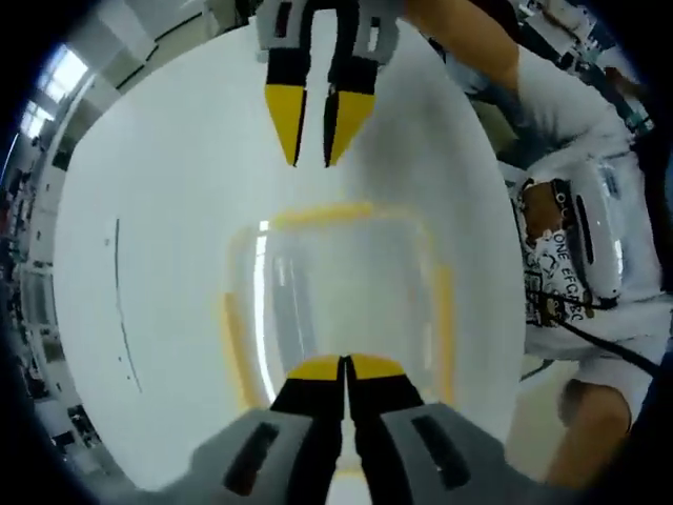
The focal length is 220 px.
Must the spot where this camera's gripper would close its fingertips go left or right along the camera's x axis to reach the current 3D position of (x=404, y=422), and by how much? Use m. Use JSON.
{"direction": "right", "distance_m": 0.021}

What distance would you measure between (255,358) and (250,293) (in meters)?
0.070

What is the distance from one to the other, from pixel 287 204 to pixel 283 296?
0.298ft

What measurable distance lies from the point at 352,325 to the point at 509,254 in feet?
0.656

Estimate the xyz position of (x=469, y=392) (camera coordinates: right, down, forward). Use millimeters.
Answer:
(152, 168, 191)

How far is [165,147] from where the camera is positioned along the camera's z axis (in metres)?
0.232

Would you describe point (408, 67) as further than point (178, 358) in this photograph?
Yes

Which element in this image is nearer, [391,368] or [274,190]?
[391,368]

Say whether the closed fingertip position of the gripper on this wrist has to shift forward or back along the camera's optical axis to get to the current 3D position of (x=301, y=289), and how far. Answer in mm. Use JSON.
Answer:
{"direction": "forward", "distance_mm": 83}

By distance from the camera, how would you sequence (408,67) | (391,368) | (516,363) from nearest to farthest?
(391,368) < (516,363) < (408,67)

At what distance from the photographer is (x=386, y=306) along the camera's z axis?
0.670 ft

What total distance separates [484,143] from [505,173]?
0.276 meters

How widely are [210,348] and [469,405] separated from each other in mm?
314

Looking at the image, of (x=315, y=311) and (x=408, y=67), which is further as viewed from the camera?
(x=408, y=67)

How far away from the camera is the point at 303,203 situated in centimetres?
21.6

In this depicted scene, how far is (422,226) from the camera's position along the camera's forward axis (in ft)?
0.696

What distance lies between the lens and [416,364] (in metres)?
0.197

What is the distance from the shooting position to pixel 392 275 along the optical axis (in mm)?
208

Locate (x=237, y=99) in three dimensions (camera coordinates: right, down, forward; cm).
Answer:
(-15.0, -21.8, 23.7)

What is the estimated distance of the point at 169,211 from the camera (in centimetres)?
21.9

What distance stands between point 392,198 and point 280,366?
0.677 ft

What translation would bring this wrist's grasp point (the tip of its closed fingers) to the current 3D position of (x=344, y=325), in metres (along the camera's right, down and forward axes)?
(0.005, 0.020, 0.079)

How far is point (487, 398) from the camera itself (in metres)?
0.189

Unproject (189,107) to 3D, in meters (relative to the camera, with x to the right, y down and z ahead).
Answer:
(-0.248, -0.235, 0.240)

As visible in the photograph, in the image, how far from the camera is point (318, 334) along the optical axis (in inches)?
7.96

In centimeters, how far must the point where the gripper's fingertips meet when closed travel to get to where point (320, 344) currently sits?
8.8

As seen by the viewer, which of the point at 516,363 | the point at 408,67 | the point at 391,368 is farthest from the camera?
the point at 408,67
